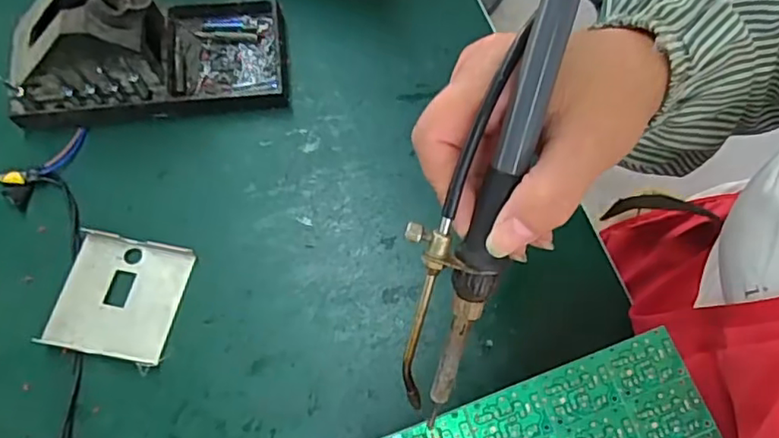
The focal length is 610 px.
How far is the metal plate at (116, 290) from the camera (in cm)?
34.9
